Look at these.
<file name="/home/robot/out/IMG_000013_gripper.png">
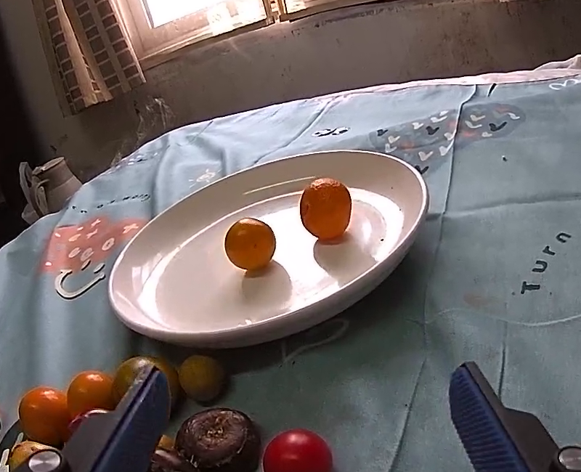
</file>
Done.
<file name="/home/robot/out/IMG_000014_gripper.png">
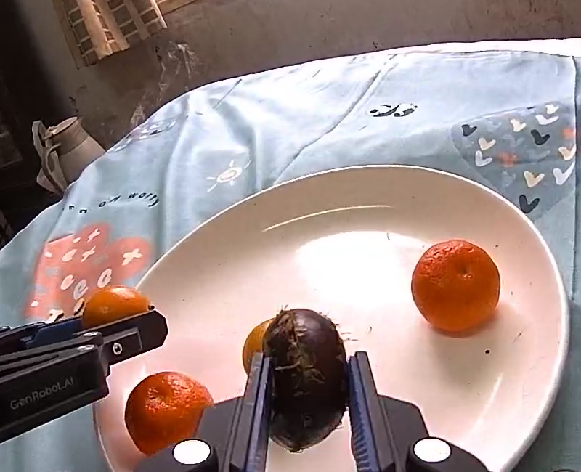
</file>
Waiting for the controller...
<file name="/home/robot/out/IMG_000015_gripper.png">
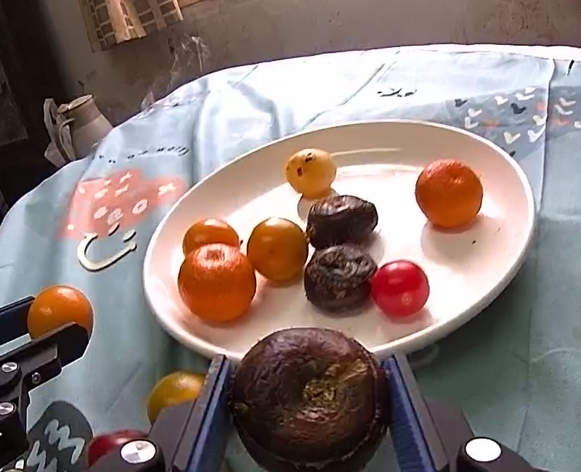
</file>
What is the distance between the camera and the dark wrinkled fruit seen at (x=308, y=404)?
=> 4.0 inches.
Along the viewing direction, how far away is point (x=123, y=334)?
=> 11.3 inches.
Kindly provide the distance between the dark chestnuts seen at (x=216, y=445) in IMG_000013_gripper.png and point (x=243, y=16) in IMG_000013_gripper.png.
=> 46.5 inches.
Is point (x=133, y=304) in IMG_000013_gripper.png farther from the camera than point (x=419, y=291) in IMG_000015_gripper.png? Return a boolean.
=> True
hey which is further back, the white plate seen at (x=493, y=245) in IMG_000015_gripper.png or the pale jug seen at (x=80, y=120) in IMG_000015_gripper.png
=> The pale jug.
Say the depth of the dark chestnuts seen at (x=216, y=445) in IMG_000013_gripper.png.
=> 7.5 inches.
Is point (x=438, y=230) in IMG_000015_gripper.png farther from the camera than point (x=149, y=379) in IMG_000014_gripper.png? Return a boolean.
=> True
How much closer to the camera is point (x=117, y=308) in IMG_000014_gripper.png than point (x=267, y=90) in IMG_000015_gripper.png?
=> 16.5 inches.
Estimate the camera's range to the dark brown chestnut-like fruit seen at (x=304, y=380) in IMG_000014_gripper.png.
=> 4.6 inches.
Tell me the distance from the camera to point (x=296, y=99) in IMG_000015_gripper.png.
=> 21.7 inches.
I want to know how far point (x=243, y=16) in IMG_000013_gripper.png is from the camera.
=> 44.6 inches.
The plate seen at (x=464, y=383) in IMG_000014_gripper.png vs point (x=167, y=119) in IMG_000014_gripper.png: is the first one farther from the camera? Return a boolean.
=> False
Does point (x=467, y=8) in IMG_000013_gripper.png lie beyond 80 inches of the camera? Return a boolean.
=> False
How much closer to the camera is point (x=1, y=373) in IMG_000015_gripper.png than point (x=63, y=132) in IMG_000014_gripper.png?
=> 33.0 inches.
